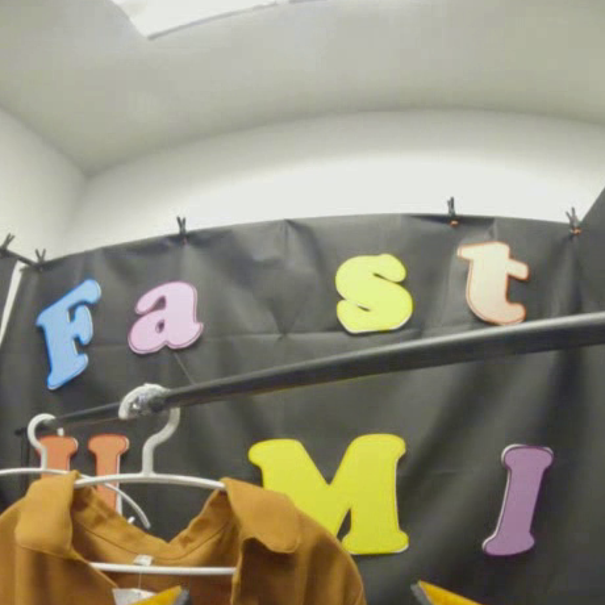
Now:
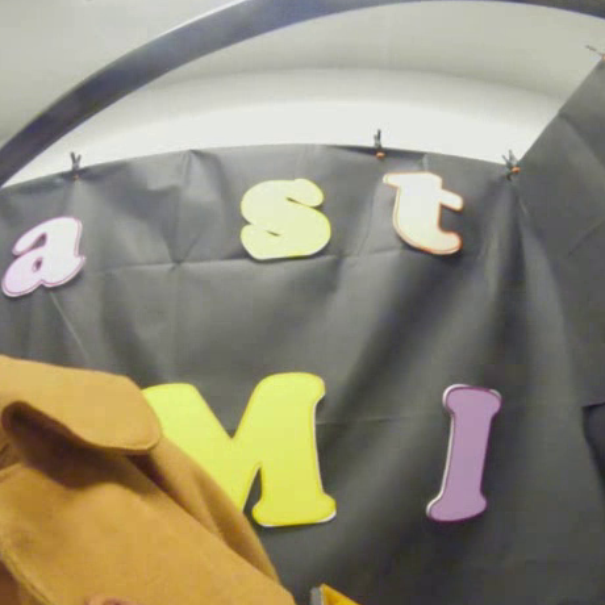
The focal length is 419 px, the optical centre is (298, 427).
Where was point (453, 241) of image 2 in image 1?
[518, 312]
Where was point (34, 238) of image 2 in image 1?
[154, 300]
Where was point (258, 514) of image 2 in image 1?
[346, 544]
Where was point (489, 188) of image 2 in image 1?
[553, 251]
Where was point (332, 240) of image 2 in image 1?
[413, 314]
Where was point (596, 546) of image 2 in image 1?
out of view
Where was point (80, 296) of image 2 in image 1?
[201, 358]
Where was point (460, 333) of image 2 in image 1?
[521, 398]
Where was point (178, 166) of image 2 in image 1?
[277, 237]
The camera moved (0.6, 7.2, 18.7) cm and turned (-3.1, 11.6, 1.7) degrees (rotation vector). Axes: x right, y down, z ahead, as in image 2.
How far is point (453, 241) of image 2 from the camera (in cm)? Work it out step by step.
In image 1: (518, 312)
Lens distortion: too large to triangulate
Estimated depth ≈ 81.5 cm
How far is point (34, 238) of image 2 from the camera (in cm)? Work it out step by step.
In image 1: (154, 300)
Lens distortion: too large to triangulate
Estimated depth ≈ 75.4 cm
